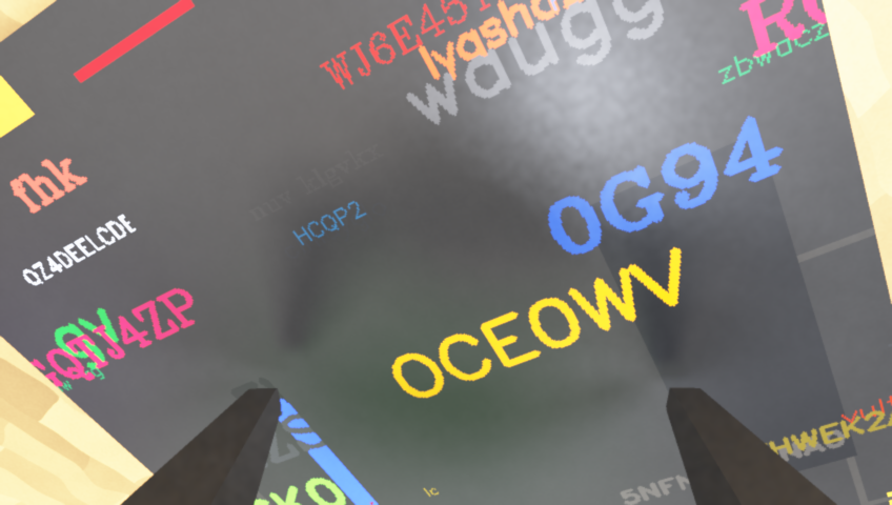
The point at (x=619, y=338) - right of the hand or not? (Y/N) Y
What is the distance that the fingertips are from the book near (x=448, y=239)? About 3 cm.
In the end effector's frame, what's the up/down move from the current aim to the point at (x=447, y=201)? Estimate: 4 cm up.
